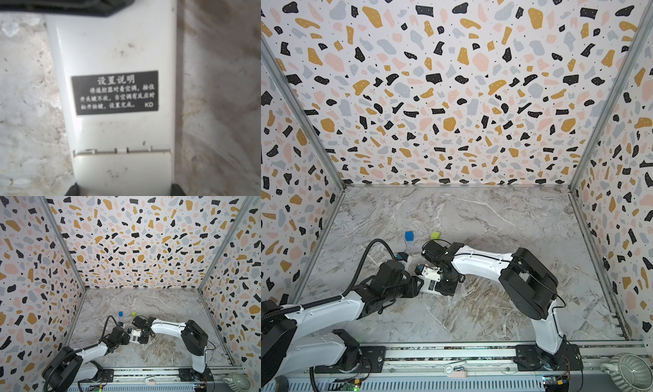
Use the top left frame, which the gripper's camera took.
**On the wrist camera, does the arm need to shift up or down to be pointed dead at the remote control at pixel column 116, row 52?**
Up

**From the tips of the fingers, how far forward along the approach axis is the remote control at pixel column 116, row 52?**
~0.9 cm

